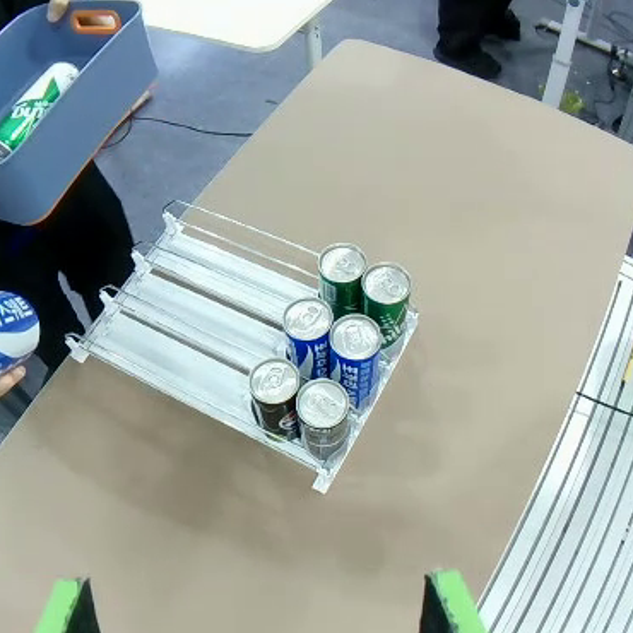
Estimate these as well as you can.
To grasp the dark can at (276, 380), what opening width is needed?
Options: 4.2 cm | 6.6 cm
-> 4.2 cm
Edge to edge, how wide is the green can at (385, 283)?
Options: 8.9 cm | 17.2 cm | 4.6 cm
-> 4.6 cm
